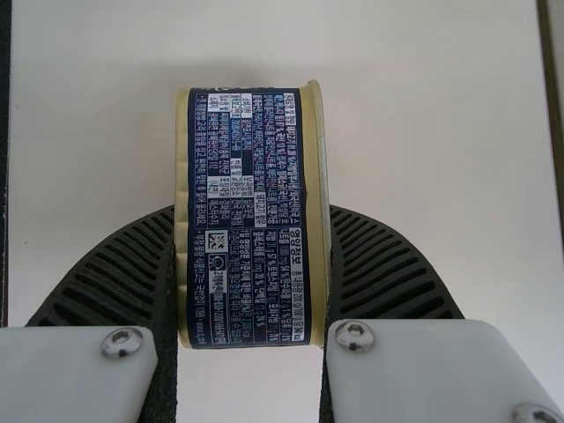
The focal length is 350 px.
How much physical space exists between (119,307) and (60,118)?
12.9 cm

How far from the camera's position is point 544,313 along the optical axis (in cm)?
20.8

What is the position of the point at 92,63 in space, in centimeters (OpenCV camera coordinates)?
(-9.4, -7.2, 16.8)

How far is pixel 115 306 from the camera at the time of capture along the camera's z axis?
0.078 meters

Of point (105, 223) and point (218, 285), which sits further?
point (105, 223)

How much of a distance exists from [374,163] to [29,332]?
0.558ft

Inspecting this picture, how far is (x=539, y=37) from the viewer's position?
0.715 feet

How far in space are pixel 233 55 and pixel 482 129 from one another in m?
0.152

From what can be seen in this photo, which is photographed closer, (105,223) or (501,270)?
(105,223)

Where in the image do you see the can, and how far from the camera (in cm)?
[252,221], 10.1 cm

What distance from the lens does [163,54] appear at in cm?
17.5

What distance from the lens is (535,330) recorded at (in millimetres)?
206

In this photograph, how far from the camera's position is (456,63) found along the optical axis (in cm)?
20.6

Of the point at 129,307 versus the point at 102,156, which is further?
the point at 102,156

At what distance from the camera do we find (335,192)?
18.7 cm

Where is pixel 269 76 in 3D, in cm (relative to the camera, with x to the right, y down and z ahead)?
(-0.7, -7.2, 18.4)

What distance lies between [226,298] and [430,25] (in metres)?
0.202

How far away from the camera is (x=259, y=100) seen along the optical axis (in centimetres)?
10.8
